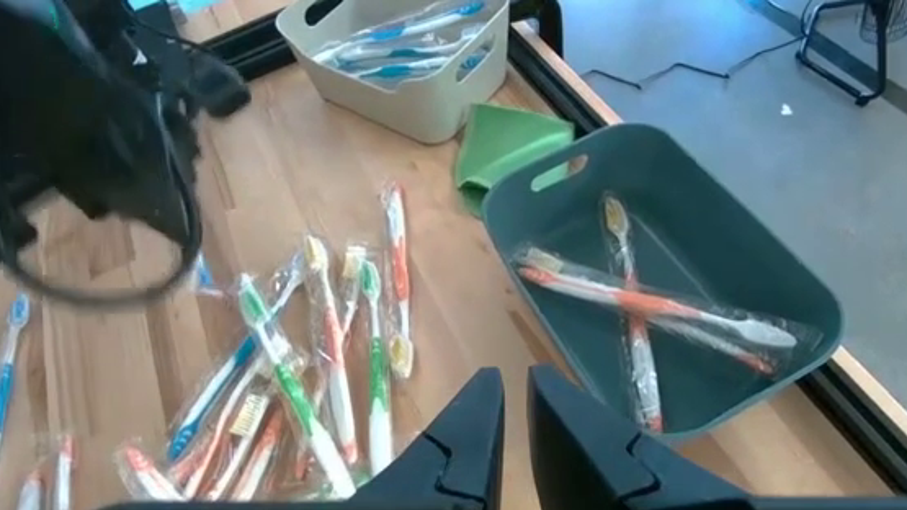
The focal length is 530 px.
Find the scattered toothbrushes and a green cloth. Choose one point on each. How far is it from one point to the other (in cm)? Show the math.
Scattered toothbrushes: at (296, 389), depth ≈ 36.8 cm
Green cloth: at (502, 149), depth ≈ 46.4 cm
Difference in the image plane ≈ 24.4 cm
Depth difference = 46.4 - 36.8 = 9.6 cm
Total distance = √(difference in the image plane² + depth difference²) = √(24.4² + 9.6²) = 26.2 cm
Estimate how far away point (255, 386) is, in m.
0.378
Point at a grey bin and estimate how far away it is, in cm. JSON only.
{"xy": [755, 263], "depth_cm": 33.0}
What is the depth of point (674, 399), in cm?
34.1
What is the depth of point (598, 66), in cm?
174.0
